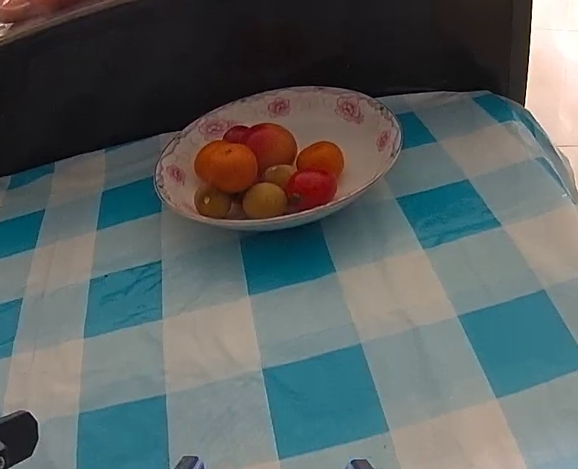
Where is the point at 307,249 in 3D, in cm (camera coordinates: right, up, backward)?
(1.2, -1.0, -35.2)

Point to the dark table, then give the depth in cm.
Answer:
(195, 40), 43.7 cm

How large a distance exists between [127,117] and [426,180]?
279 mm

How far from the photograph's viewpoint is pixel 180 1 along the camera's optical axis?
15.97 inches

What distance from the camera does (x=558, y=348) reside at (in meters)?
0.255

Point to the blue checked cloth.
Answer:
(340,350)

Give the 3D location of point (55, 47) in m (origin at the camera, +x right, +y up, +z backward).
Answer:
(-0.199, 0.173, -0.424)

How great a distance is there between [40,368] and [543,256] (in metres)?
0.323

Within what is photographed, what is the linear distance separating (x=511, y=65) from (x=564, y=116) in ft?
1.966

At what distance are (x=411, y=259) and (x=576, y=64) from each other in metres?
1.102

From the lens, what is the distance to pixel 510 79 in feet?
1.508

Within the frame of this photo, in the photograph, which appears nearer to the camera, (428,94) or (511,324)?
(511,324)

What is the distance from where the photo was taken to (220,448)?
9.94 inches

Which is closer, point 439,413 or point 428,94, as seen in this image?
point 439,413

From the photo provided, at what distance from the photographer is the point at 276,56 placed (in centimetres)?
45.3

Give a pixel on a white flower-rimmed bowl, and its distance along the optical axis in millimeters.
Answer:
[376, 123], 406 millimeters

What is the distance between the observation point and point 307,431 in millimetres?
252

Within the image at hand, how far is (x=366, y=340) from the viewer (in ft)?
0.941

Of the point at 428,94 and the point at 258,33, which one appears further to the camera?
the point at 428,94

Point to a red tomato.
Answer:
(311, 187)

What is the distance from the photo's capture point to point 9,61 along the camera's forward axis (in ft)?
1.393
